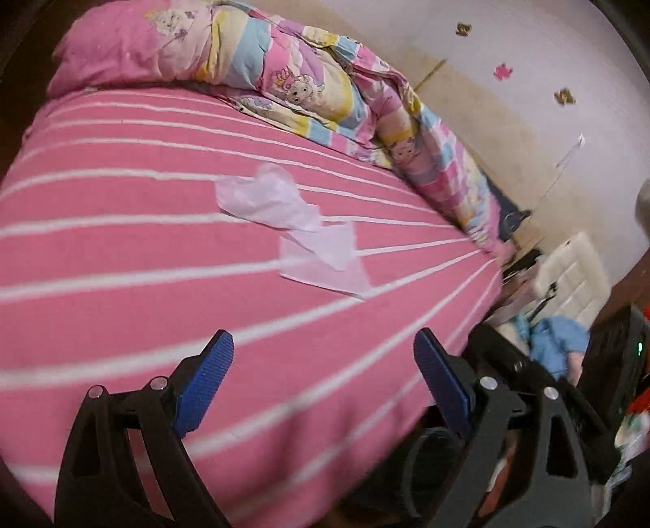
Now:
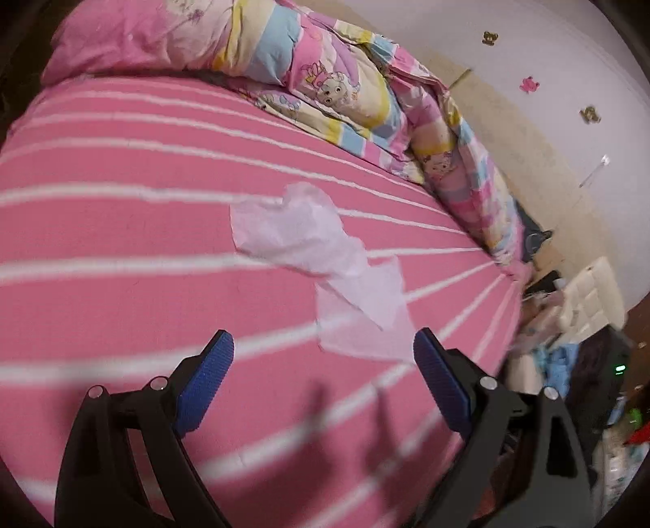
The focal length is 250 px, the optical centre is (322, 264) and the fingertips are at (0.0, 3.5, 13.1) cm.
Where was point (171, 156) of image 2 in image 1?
[170, 150]
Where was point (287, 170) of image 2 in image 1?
[261, 158]
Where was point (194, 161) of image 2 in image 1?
[188, 153]
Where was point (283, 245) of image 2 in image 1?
[252, 205]
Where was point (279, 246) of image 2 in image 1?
[249, 206]
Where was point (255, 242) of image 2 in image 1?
[232, 203]
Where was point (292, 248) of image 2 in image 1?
[260, 208]
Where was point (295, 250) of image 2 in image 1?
[262, 209]
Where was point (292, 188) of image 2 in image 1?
[261, 168]
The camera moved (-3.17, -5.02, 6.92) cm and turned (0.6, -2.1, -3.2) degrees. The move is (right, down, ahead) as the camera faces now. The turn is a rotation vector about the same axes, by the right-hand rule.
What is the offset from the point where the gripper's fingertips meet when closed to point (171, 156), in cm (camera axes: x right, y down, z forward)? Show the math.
In image 1: (170, 150)
Lens distortion: too large to triangulate
Estimated depth ~ 19.2 cm
Right of the camera ~ -14.6 cm
Down from the camera ~ -10.5 cm
From the fingertips = (right, down, depth) - fingertips = (-14.6, -10.5, 19.2) - (0.0, 3.5, 13.1) = (-14.6, -14.0, 6.1) cm
Between the fingers? no
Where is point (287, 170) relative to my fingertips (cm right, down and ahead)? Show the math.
In image 1: (261, 158)
Lens distortion: too large to triangulate
Estimated depth ~ 29.7 cm
Right of the camera ~ -4.4 cm
Down from the camera ~ -11.8 cm
From the fingertips = (right, down, depth) - fingertips = (-4.4, -11.8, 29.7) - (0.0, 3.5, 13.1) = (-4.4, -15.3, 16.6) cm
Between the fingers? no
